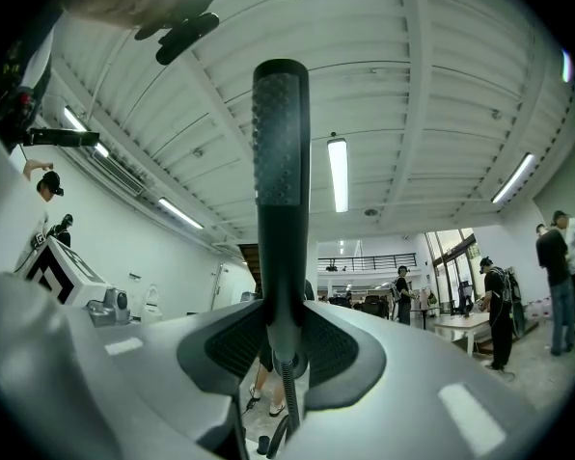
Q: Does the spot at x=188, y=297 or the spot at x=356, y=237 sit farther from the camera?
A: The spot at x=188, y=297.
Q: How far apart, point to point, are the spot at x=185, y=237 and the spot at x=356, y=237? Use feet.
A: 15.6 feet.
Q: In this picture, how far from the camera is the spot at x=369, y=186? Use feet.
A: 6.9 feet.
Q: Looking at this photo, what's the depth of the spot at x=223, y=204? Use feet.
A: 9.5 feet.
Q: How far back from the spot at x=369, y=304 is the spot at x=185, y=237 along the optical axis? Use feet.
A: 4.1 feet.
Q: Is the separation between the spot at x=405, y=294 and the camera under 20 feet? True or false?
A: True.
